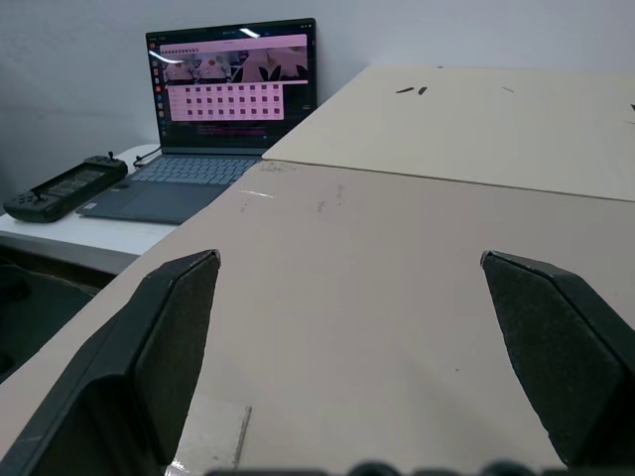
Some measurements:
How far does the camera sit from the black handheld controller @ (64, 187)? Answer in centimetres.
67.2 centimetres

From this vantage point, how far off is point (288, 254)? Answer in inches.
9.6 inches

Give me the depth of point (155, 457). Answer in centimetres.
6.8 centimetres

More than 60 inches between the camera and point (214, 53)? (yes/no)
no

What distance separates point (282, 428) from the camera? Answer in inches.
5.9 inches

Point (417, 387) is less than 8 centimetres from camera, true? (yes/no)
no

